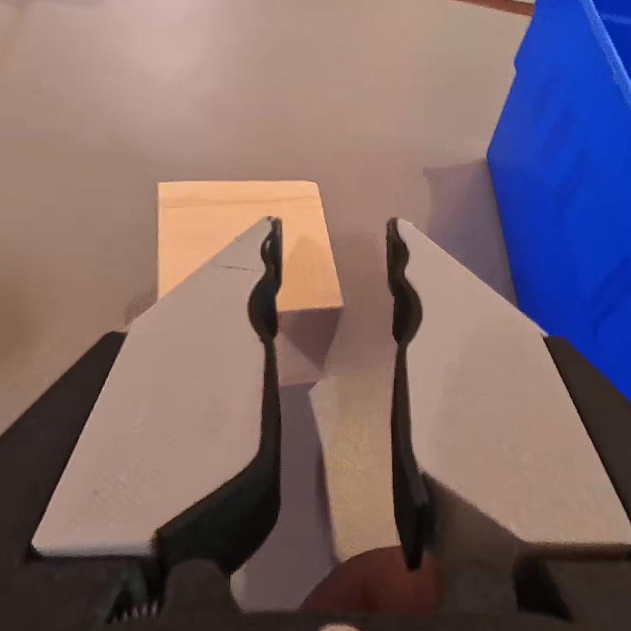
Could you check if the surface at [450, 137] is closer to the camera than 0.4 m? Format: JSON

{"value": true}

Depth-wise, which is further back, the surface at [163, 120] or the surface at [217, 417]? Format: JSON

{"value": "surface at [163, 120]"}

What depth does the camera see the surface at [588, 429] at? (in metres) Format: JSON

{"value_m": 0.077}

camera to the surface at [524, 245] distance pls
(in metres) Format: JSON

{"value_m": 0.224}

Please report the distance between the lens and the surface at [319, 149]. (in metres) Format: JSON

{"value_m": 0.266}

How far from the camera would you say the surface at [331, 269] is? (in metres) Format: JSON

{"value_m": 0.164}

